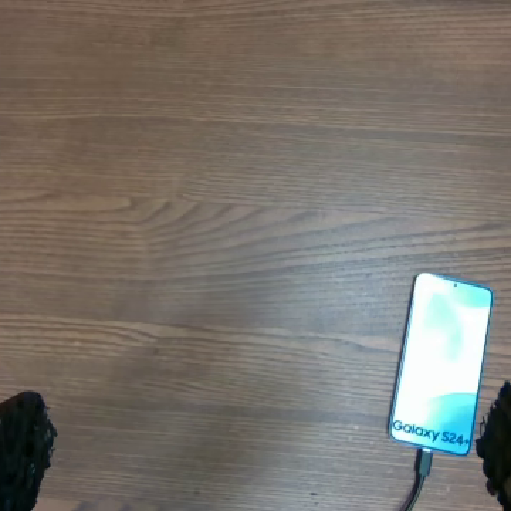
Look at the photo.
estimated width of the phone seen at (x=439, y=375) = 7.5 centimeters
